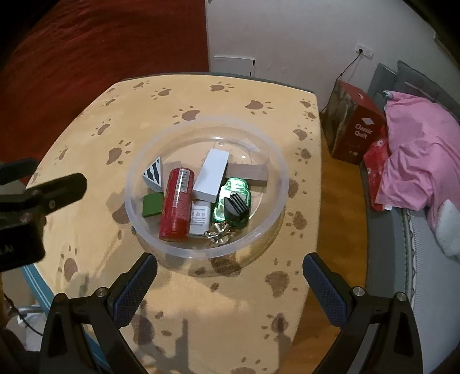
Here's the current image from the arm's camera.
Q1. If this image had been mistakenly mirrored left-to-right, on which side of the brown wooden block @ (254, 174) would the green block @ (152, 203) appear, left or right?
(1) right (2) left
A1. (1) right

Q2. If the brown wooden block @ (254, 174) had been mistakenly moved to exactly where the green block @ (152, 203) is, which way would it need to go back in the image, right or left?
(1) right (2) left
A2. (1) right

